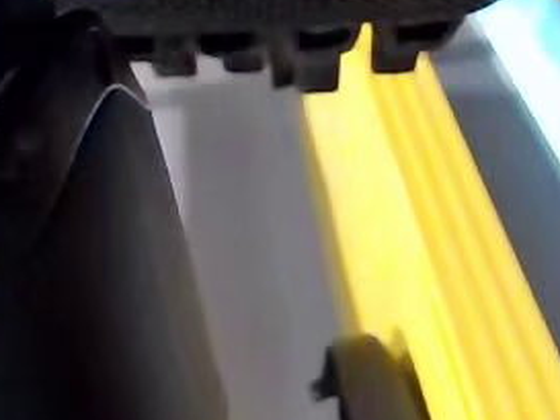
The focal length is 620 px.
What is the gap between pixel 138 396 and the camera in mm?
73

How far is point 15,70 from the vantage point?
0.200 ft

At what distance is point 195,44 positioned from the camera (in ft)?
0.291

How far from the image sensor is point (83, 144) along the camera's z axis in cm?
6.6

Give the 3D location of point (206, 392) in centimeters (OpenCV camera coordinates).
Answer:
(-1.0, 2.5, 9.1)

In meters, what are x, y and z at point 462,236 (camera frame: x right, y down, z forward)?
(0.077, 0.011, 0.281)

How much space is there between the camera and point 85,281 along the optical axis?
0.065 metres

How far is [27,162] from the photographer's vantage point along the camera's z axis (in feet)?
0.188

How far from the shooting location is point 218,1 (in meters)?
0.074

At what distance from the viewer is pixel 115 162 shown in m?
0.071

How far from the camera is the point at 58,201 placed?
61 millimetres

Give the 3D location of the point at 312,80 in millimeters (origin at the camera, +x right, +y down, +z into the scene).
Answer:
(6, -22, 105)
